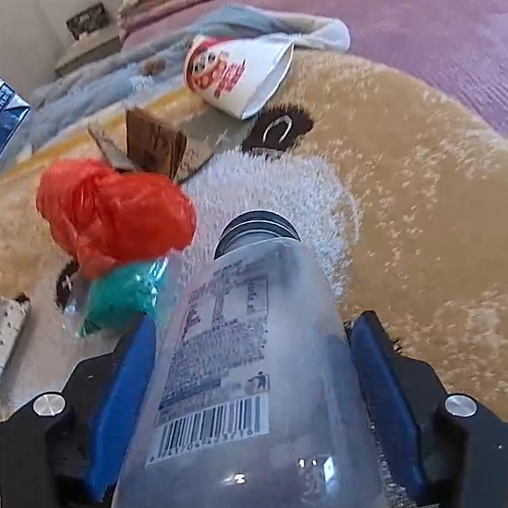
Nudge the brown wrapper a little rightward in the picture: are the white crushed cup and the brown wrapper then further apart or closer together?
Closer together.
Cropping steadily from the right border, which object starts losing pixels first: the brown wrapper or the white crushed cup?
The white crushed cup.
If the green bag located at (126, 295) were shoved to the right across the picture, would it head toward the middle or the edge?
The middle.
